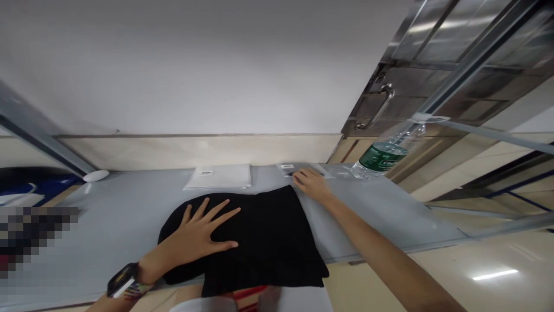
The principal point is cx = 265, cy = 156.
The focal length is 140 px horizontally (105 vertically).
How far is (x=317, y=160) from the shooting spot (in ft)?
2.014

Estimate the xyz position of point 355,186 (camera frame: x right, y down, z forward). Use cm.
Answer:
(33.5, 14.7, 50.8)

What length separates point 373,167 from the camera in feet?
1.604

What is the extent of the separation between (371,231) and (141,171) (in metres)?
0.780

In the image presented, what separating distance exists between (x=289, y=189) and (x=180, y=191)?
1.182ft

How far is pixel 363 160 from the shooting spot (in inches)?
19.97

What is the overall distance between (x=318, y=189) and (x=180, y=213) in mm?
388

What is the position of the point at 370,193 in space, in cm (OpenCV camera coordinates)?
(37.3, 17.4, 48.8)

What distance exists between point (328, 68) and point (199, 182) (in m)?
0.653

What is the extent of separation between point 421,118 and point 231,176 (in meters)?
0.606

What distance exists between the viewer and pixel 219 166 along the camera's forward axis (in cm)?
54.2

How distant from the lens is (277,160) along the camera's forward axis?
582 millimetres

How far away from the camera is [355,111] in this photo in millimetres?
651

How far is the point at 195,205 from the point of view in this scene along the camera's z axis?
38.7 centimetres

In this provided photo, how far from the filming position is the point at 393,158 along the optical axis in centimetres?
44.3

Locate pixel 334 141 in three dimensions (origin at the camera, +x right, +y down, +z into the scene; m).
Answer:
(0.264, -0.079, 0.525)

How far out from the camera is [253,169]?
0.572 meters
